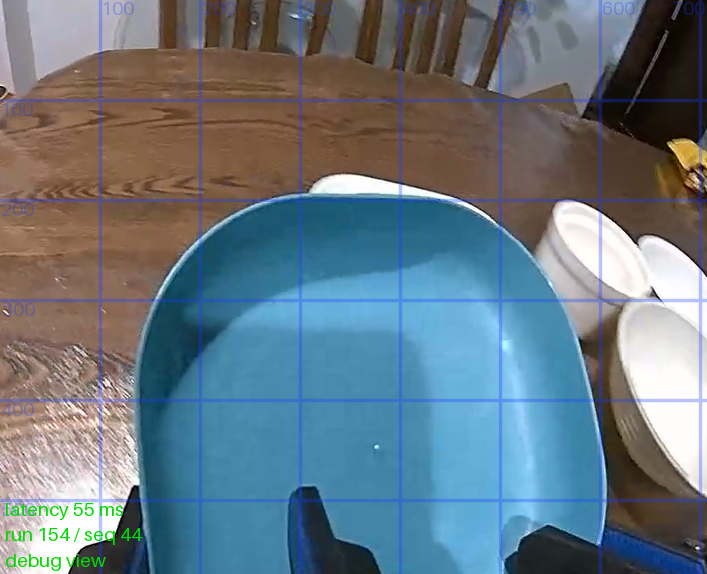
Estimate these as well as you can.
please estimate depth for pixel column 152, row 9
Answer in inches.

44.9

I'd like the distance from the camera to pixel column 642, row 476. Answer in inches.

11.4

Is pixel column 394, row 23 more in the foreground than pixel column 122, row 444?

no

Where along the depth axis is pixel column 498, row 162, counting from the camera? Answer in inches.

19.6

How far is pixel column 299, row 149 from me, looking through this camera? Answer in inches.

16.2

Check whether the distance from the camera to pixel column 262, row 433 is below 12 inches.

yes

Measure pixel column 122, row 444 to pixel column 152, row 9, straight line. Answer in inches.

50.9

